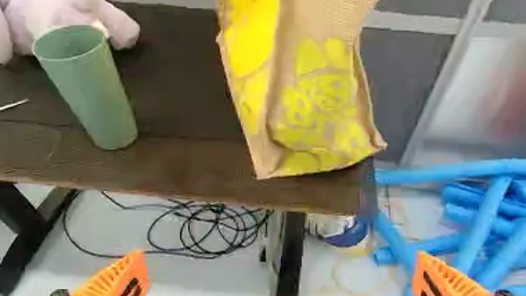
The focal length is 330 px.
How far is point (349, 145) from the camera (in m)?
0.472
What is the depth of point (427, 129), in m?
1.114
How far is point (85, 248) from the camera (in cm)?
112.4
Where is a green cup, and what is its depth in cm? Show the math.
Pixel: (100, 112)
Endpoints: (66, 102), (116, 70)
Apparent span = √((116 − 66)² + (102 − 70)²) = 59 px
True span ≈ 8.0 cm
Distance from the camera = focal length × true span ÷ apparent span = 330 × 8.0 ÷ 59 = 44.7 cm
